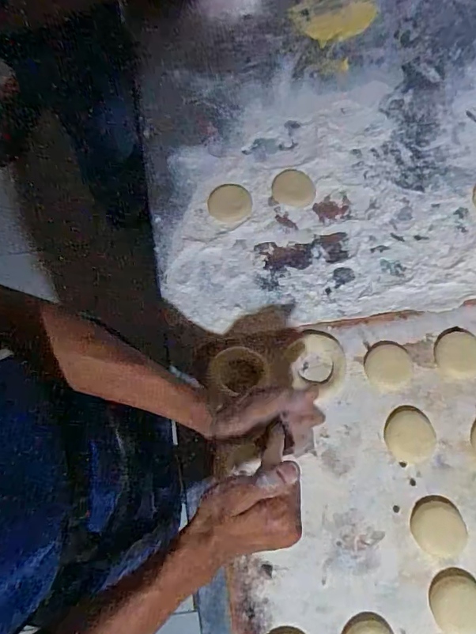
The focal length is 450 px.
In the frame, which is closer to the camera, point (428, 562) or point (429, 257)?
point (428, 562)

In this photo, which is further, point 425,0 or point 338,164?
point 425,0

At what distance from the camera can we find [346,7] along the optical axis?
2.369ft

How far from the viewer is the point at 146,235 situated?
2.079 ft

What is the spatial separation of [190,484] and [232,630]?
0.16 m

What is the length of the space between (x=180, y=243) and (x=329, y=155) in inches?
9.85

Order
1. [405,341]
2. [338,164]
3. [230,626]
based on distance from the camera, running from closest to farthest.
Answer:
[230,626] < [405,341] < [338,164]

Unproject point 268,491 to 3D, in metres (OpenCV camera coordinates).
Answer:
(0.023, 0.134, 0.347)

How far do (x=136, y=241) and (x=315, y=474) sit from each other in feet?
1.27

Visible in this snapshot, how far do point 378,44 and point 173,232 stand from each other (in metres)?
0.44

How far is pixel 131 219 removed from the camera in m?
0.63

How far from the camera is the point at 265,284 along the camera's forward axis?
23.56 inches

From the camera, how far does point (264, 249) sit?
0.61m

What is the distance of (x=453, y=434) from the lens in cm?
52.1

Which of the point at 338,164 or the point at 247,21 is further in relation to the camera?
the point at 247,21

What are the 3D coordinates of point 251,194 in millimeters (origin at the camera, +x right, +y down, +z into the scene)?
(20, -174, 641)

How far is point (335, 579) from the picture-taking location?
48.0 centimetres

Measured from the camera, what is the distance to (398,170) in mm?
640

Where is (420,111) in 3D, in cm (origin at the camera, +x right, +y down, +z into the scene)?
(27.1, -30.6, 67.1)

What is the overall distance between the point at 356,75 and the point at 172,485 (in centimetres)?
64.4

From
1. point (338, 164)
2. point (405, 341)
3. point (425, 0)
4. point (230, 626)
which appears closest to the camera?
point (230, 626)

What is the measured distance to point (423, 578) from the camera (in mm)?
476

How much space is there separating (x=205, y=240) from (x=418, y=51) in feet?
1.48
